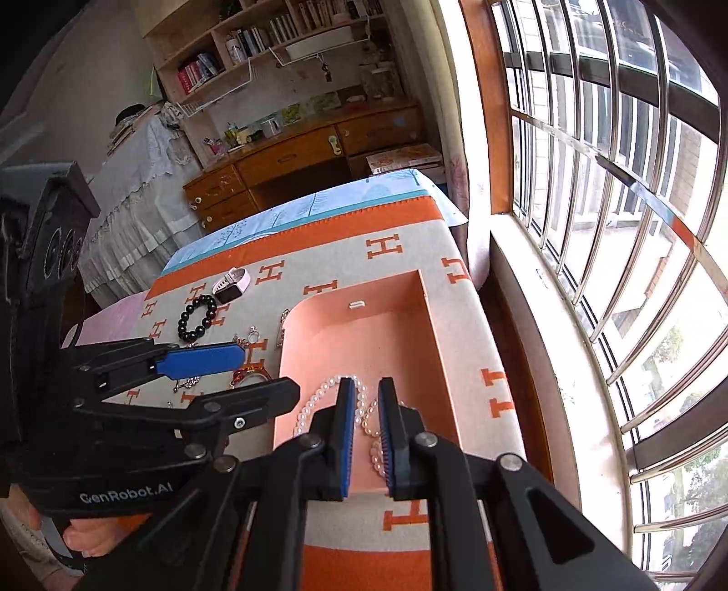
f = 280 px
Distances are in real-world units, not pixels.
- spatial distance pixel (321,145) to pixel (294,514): 122.0 centimetres
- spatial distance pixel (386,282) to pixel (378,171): 71.0 centimetres
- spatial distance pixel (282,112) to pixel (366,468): 176.4 centimetres
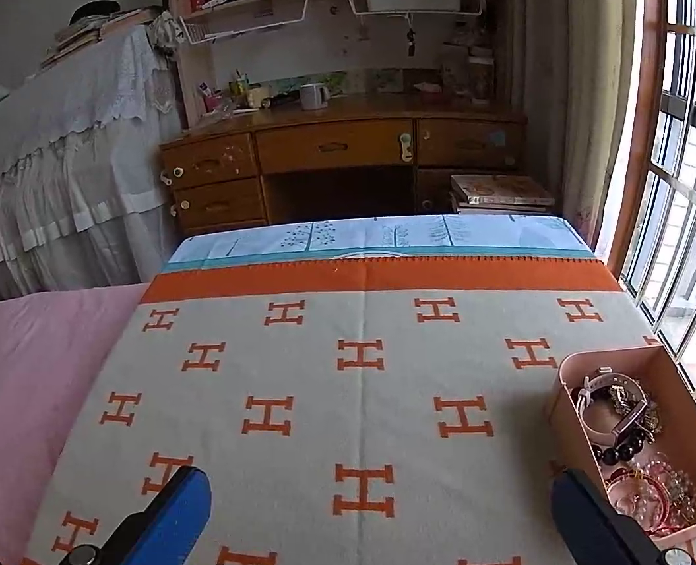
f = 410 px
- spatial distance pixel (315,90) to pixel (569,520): 136.5 centimetres
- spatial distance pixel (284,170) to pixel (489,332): 102.4 centimetres
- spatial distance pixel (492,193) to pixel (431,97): 55.1 centimetres
